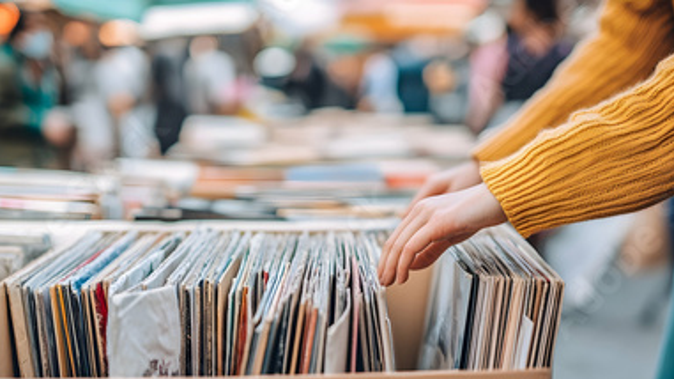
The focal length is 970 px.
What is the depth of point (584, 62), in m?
1.424
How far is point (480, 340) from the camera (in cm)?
105.5
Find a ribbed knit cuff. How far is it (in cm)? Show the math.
Pixel: (510, 193)
Opposite edges: (492, 162), (531, 232)
Apparent size = √((531 − 492)² + (232 − 162)²) = 80 px
Actual size ≈ 8.5 cm
Depth = focal length × actual size ÷ apparent size = 970 × 8.5 ÷ 80 = 103.1 cm
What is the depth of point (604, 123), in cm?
100.2
